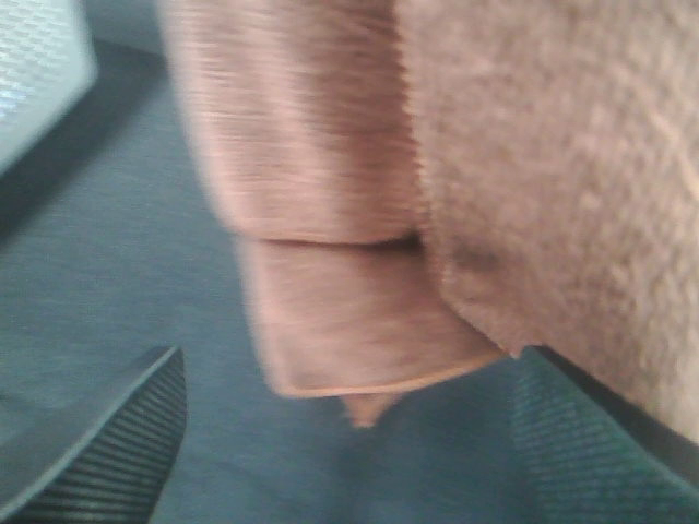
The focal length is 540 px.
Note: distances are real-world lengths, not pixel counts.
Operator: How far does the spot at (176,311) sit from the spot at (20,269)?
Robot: approx 8cm
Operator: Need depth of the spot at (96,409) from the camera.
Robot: It's roughly 9cm from the lens.
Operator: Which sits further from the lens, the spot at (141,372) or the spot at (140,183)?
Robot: I think the spot at (140,183).
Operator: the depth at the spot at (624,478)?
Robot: 8cm.
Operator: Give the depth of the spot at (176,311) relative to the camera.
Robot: It's 29cm away.
